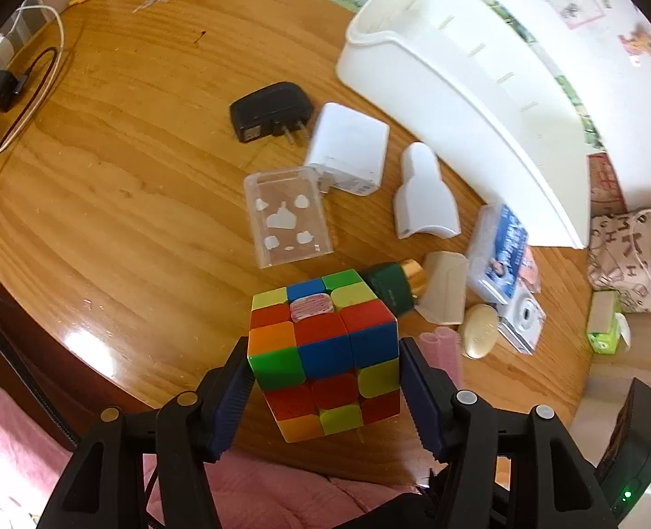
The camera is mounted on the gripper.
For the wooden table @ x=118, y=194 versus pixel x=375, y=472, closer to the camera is the wooden table @ x=118, y=194.
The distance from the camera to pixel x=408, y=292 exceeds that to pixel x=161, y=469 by 0.140 m.
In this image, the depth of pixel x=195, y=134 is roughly 0.181 m.
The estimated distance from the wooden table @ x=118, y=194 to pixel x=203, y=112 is 0.090 m.
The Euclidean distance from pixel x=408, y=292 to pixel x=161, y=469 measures 0.172 m.
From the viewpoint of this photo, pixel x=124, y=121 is 0.162 m away.
